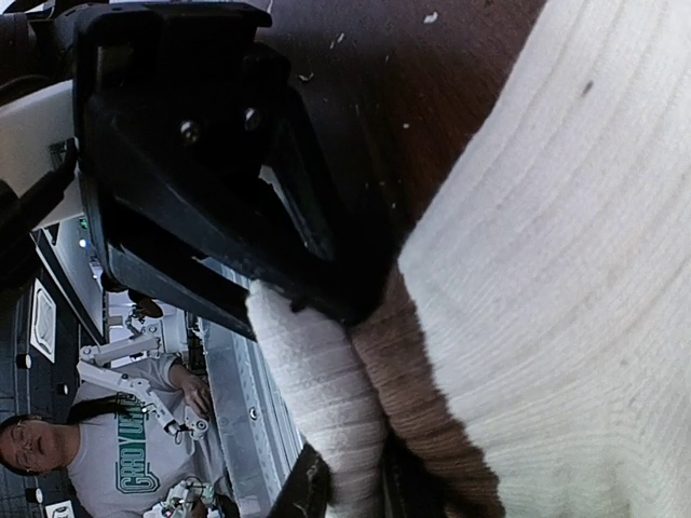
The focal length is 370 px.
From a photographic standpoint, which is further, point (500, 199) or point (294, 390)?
point (294, 390)

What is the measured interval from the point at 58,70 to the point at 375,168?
0.471ft

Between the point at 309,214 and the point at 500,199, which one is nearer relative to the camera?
the point at 500,199

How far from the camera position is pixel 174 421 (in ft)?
2.84

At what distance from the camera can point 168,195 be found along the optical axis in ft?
0.24

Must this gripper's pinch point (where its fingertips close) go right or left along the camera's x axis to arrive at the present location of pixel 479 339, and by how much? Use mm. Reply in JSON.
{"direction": "right", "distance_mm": 24}

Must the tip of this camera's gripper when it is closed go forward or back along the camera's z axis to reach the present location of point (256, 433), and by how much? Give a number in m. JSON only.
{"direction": "forward", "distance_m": 0.168}

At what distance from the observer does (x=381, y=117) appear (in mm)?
95

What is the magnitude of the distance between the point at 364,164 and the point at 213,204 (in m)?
0.05

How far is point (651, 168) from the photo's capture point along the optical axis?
0.117 ft

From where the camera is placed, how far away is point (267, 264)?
78mm

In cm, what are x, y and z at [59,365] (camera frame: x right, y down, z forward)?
(-286.5, 107.4, 271.6)

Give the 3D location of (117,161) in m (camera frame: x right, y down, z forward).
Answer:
(-0.057, -0.023, 0.075)

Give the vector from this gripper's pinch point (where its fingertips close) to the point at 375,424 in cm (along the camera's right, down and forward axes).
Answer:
(0.4, -1.5, -1.2)

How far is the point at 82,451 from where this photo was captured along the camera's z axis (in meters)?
0.70

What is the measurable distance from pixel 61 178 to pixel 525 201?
13.1 cm

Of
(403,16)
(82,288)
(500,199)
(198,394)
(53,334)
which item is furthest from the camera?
(82,288)

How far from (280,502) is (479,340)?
5.2cm

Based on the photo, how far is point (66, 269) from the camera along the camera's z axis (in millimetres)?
2781

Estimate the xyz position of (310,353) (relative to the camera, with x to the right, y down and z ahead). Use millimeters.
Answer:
(-10, 23, 85)

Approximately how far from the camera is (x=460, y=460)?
7.2 centimetres

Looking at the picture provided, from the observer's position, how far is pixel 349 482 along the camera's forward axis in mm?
73

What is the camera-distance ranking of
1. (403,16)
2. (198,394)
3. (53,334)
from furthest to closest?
(53,334)
(198,394)
(403,16)

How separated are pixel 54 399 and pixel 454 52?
4.02m

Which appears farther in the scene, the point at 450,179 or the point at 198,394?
the point at 198,394

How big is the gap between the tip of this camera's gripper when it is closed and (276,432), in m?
0.14

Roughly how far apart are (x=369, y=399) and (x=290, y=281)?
3.3 cm
